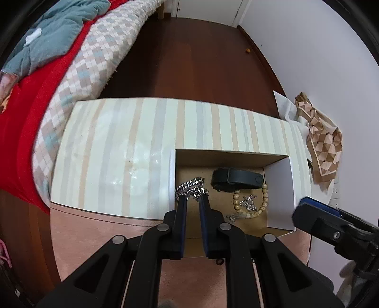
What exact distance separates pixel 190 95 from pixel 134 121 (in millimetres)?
689

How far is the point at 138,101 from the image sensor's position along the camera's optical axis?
25.2 cm

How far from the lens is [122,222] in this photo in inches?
7.55

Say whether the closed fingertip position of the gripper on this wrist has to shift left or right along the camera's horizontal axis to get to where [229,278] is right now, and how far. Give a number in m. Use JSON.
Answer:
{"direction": "right", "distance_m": 0.017}

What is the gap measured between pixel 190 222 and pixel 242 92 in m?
1.011

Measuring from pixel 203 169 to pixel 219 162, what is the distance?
0.035 meters

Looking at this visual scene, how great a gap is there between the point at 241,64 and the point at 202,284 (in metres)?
1.463

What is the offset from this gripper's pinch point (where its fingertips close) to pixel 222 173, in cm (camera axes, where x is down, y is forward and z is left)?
(-1.7, 7.2, -4.6)

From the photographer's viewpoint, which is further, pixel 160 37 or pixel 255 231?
pixel 160 37

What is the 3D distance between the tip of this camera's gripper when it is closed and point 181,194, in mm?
88

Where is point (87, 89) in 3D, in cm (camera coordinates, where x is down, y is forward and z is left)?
(-16.7, 24.8, 24.3)

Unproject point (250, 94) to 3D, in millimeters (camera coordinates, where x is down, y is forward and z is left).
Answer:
(-494, 943, -450)

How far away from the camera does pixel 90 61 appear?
0.813ft

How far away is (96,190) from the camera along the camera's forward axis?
197mm

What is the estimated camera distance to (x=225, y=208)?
225mm

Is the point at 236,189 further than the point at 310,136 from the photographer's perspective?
No

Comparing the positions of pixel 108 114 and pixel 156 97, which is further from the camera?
pixel 156 97

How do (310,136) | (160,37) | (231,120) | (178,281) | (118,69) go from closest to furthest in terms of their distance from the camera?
(178,281), (231,120), (310,136), (118,69), (160,37)

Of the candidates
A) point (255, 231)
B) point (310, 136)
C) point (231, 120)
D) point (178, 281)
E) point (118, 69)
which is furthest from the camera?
point (118, 69)

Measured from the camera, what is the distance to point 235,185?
0.203 m

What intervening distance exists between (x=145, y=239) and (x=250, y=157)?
0.573ft

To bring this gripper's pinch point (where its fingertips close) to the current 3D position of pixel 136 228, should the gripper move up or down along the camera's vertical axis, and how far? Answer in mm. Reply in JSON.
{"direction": "down", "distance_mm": 69}

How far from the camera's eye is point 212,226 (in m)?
0.085

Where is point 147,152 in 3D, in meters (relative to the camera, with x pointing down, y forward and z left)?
(-0.013, 0.229, 0.070)

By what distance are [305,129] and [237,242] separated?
2.791 ft

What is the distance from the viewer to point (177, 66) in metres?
0.903

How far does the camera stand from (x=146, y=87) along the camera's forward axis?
80.2 centimetres
